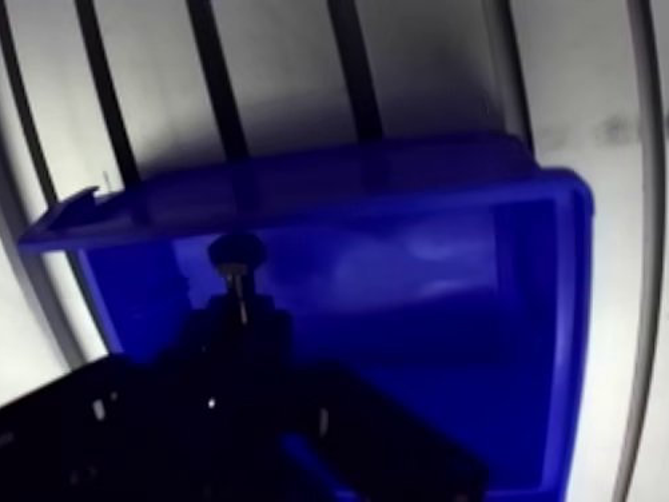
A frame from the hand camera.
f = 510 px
Between pixel <12, 54> and the aluminium counter at <425, 68>, the one closer to the camera is the aluminium counter at <425, 68>.
From the lens, pixel <636, 459> is about 20.4 centimeters away.
The nearer to the camera, of pixel <152, 144> and pixel <553, 174>, is pixel <553, 174>.
